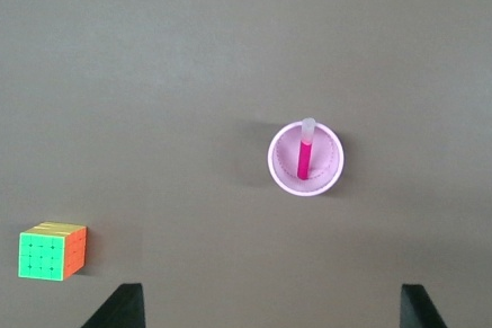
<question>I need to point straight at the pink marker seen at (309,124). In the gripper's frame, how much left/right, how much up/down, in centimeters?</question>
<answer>right 2.0, up 5.7</answer>
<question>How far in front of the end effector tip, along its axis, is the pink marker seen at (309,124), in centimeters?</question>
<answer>35.4</answer>
